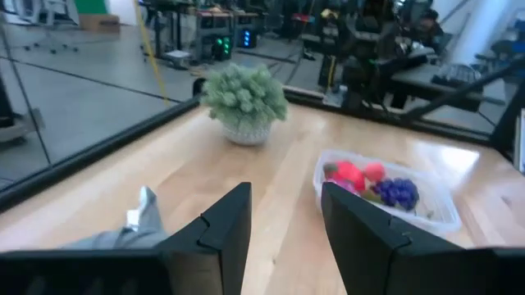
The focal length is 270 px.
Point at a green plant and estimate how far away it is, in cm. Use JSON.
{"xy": [243, 94], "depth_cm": 42.6}
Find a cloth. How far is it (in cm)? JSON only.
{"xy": [143, 233], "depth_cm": 26.1}
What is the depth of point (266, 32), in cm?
447.8
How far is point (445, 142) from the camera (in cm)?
64.8
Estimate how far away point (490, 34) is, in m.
3.532
